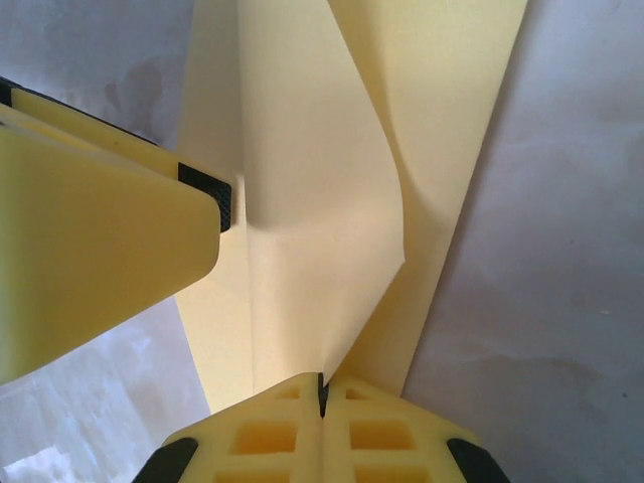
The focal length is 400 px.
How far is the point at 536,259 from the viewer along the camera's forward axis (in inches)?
2.78

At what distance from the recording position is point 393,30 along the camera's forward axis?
8.1 centimetres

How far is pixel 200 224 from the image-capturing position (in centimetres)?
7.2

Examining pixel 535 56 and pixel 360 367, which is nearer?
pixel 535 56

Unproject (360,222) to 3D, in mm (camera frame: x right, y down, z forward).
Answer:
(9, -5, 88)

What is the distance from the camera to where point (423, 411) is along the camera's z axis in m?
0.07

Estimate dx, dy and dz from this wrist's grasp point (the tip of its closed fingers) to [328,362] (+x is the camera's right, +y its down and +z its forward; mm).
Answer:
(1, -7, 3)

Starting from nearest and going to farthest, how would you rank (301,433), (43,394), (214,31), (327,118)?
(301,433), (327,118), (214,31), (43,394)

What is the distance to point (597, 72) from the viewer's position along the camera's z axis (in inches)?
2.49

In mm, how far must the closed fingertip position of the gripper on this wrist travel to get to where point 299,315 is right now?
20

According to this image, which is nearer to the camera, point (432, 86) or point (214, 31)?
point (432, 86)

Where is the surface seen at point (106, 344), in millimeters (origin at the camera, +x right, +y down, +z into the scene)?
(-95, 43, 172)

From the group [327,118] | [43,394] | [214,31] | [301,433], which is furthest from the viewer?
[43,394]

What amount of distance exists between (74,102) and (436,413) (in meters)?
0.19

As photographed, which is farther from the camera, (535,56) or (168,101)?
(168,101)

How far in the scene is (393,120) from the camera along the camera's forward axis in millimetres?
83

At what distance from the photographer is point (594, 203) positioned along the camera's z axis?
2.55 inches

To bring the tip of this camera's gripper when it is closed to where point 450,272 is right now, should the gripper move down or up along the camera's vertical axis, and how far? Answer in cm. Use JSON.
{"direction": "up", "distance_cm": 3.0}

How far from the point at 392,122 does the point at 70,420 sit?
0.22 meters

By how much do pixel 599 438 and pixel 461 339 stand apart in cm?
2.7

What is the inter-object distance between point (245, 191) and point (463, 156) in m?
0.06

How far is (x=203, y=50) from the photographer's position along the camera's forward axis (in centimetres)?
11.9

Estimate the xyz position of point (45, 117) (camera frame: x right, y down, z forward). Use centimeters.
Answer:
(-7.3, -3.4, 10.3)

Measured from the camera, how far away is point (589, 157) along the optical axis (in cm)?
6.5

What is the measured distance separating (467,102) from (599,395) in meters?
0.06

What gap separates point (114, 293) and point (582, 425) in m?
0.08

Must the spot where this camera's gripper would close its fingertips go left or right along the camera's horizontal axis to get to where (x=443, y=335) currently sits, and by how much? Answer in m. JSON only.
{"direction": "right", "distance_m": 0.024}
